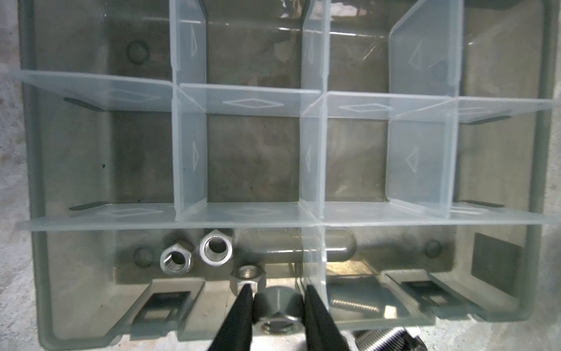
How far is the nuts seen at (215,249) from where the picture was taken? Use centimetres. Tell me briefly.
The nuts seen at (215,249) appears at a camera distance of 15.2 cm.

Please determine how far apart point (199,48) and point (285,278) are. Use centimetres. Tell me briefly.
Point (199,48) and point (285,278) sit about 16.8 cm from each other.

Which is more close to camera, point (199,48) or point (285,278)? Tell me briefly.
Between point (285,278) and point (199,48), the nearer to the camera turns out to be point (199,48).

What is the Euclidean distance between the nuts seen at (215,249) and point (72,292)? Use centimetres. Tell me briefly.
Point (72,292) lies at a distance from the nuts seen at (215,249) of about 8.4 cm.

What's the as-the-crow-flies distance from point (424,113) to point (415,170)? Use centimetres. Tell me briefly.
The distance separating point (424,113) and point (415,170) is roughly 3.4 cm.

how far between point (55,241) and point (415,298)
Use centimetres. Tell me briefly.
The distance separating point (55,241) and point (415,298) is roughly 22.6 cm.

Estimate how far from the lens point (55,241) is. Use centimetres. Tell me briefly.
From the lens, point (55,241) is about 10.7 cm away.

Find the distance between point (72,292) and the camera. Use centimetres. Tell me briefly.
Point (72,292) lies at roughly 11.7 cm from the camera.

